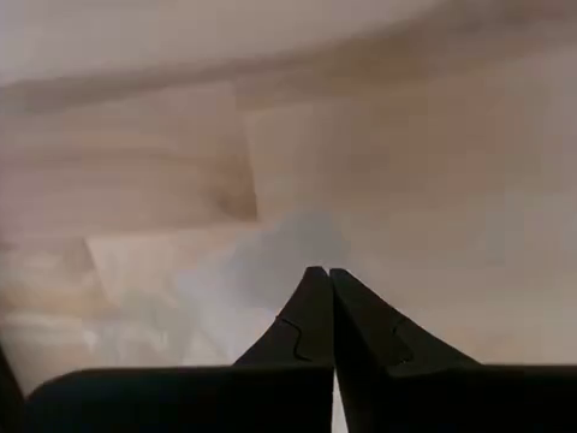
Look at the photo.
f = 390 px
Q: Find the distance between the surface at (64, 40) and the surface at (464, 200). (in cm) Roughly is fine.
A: Approximately 13 centimeters.
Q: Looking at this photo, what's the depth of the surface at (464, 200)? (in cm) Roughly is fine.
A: Approximately 11 centimeters.
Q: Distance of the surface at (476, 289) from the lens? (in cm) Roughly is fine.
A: Approximately 12 centimeters.
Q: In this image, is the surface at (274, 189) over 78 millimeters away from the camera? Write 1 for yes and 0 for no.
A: 1
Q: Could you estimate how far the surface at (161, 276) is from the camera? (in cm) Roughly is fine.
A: Approximately 14 centimeters.
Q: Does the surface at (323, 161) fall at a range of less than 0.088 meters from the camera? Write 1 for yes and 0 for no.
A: 0
